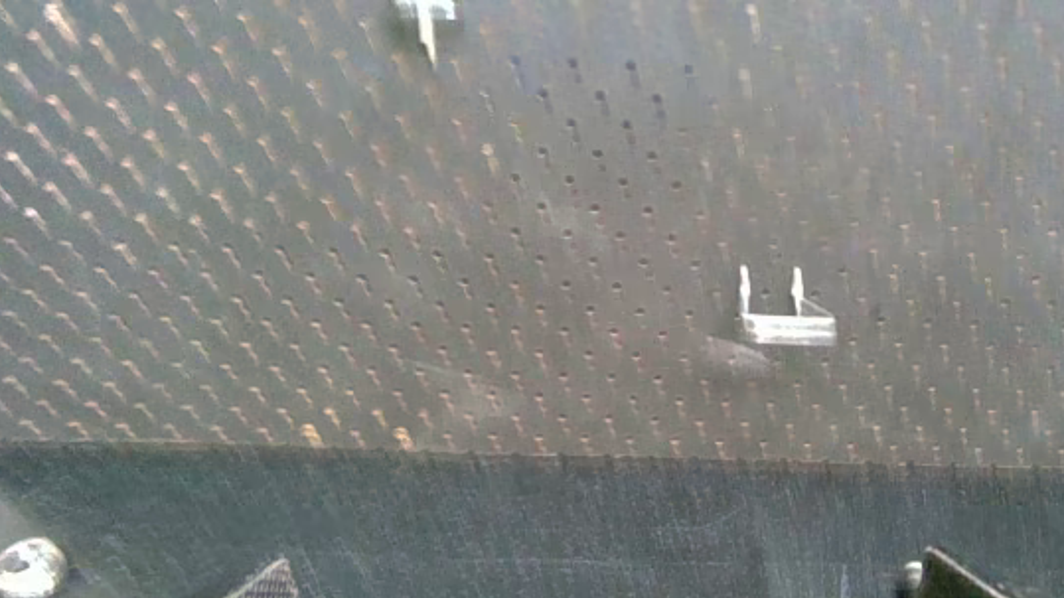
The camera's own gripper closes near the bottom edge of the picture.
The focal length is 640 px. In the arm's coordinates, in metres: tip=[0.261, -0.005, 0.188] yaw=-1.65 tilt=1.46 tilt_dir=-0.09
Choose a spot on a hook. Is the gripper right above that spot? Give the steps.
Hook: at (784, 322)
Where the gripper would land: below the image
Gap right in the image ~ 0.091 m
Gap up in the image ~ 0.233 m
Image right, in the arm's axes = (cos(yaw), sin(yaw)) = (cos(-1.65), sin(-1.65)) = (-0.079, -0.997)
Image up, in the arm's axes = (-sin(yaw), cos(yaw)) = (0.997, -0.079)
Move = gap right * image right + gap up * image up = 0.091 * (-0.079, -0.997) + 0.233 * (0.997, -0.079) = (0.225, -0.109) m
Goal = tip + move = (0.261, -0.005) + (0.225, -0.109) = (0.486, -0.114) m
Distance to move = sqrt(0.225**2 + (-0.109)**2) = 0.250 m
Lined up (within 0.02 m)? 0.250 >= 0.02, so no
